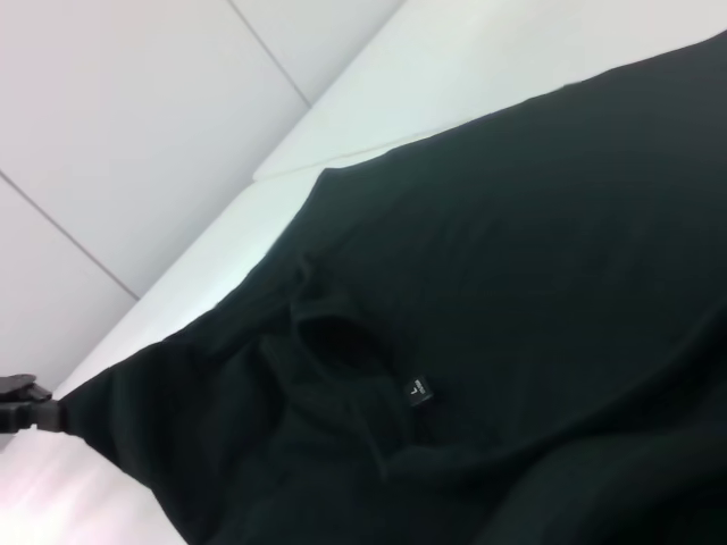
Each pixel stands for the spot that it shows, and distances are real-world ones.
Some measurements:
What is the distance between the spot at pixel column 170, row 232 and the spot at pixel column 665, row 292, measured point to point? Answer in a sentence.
Going straight from the spot at pixel column 170, row 232 to the spot at pixel column 665, row 292 covers 757 millimeters.
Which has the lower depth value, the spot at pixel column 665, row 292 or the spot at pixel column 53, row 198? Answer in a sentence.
Comparing the spot at pixel column 665, row 292 with the spot at pixel column 53, row 198, the nearer to the camera is the spot at pixel column 665, row 292.
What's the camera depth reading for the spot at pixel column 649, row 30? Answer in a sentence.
From the viewpoint of this photo, the spot at pixel column 649, row 30 is 537 millimeters away.
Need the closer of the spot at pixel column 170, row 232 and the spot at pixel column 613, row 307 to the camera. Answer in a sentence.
Comparing the spot at pixel column 170, row 232 and the spot at pixel column 613, row 307, the smaller distance from the camera belongs to the spot at pixel column 613, row 307.
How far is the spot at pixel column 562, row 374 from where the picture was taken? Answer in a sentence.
As far as I can tell, the spot at pixel column 562, row 374 is 326 millimeters from the camera.
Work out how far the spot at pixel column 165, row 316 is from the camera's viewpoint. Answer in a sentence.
The spot at pixel column 165, row 316 appears at a camera distance of 759 millimeters.
